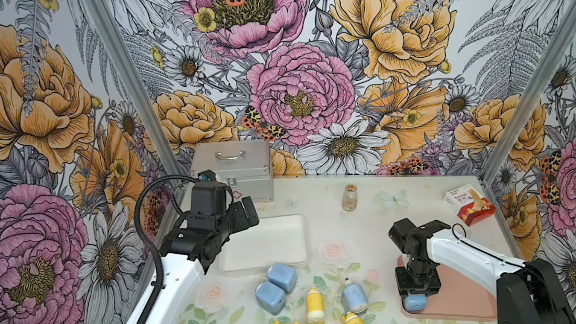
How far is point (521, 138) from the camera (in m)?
1.074
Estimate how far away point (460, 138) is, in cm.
114.4
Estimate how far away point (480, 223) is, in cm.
109.7
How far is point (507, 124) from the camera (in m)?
1.095
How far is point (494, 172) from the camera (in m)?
1.236
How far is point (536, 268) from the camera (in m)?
0.493
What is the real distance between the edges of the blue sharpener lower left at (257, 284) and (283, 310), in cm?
9.7
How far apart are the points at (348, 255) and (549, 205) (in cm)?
60.7
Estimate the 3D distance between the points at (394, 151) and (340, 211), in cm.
30.5
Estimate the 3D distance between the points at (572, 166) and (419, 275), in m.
0.520
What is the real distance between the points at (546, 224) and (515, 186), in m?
0.195
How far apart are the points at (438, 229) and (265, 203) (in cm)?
65.5
